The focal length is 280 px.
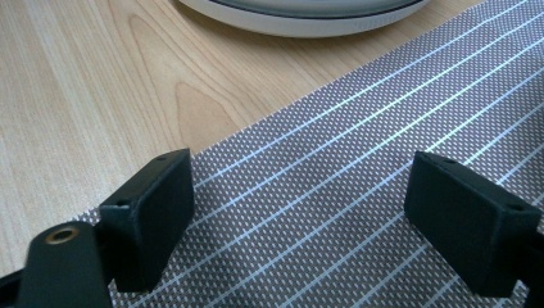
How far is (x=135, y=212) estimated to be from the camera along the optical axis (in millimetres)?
61

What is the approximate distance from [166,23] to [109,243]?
12.8cm

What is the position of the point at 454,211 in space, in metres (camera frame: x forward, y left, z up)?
(0.069, -0.046, -0.014)

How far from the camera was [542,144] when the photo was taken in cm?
11.9

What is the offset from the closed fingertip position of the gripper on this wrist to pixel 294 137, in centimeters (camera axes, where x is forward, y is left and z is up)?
(0.5, -0.1, 1.3)

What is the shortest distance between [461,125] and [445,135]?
0.01m

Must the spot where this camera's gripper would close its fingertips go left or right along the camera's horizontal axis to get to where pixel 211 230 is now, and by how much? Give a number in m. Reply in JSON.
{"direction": "left", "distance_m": 0.030}

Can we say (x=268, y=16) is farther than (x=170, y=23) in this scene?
No

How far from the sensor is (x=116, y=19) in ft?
0.50

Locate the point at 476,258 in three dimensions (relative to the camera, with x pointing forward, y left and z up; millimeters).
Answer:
(63, -47, -24)

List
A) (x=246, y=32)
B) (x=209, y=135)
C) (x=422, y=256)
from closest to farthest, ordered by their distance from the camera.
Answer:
(x=422, y=256) → (x=209, y=135) → (x=246, y=32)

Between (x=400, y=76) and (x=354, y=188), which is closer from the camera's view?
(x=354, y=188)

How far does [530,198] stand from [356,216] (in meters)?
0.07

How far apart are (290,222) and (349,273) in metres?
0.03

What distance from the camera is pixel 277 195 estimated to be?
10.5 cm

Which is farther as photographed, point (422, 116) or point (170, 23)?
point (170, 23)

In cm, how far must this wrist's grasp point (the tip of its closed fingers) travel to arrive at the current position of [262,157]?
1.4

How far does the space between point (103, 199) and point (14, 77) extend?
0.08 metres

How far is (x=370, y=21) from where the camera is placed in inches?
4.49

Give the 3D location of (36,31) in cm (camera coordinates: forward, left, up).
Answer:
(14.6, 12.3, 6.4)

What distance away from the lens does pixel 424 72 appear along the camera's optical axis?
13.7 cm

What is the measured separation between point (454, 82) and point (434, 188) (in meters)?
0.09

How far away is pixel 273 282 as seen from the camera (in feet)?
0.30

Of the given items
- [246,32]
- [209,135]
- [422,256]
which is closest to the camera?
[422,256]

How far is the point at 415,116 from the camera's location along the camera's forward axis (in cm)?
12.4

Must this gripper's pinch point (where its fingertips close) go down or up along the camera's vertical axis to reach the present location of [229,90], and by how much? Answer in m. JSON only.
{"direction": "up", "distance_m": 0.036}

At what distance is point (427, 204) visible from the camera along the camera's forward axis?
0.08 meters
